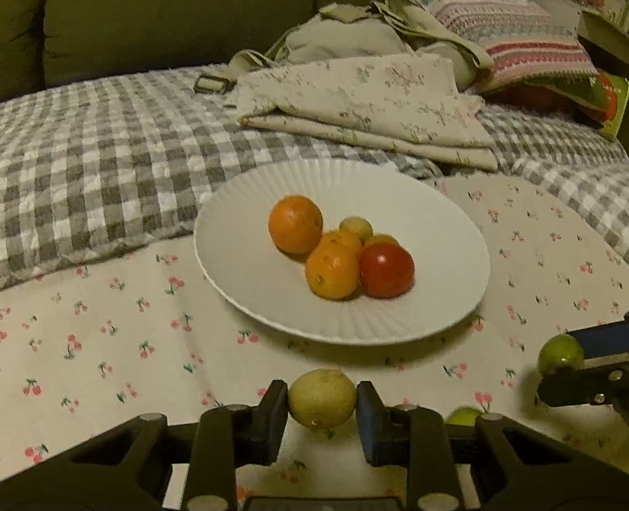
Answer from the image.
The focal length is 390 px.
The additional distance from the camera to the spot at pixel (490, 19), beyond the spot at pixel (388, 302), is 27 centimetres.
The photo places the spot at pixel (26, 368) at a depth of 20 centimetres.
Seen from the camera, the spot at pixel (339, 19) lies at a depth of 65 centimetres.
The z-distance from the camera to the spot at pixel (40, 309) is 24 centimetres.
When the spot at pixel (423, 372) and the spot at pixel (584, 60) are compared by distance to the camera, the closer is the spot at pixel (423, 372).
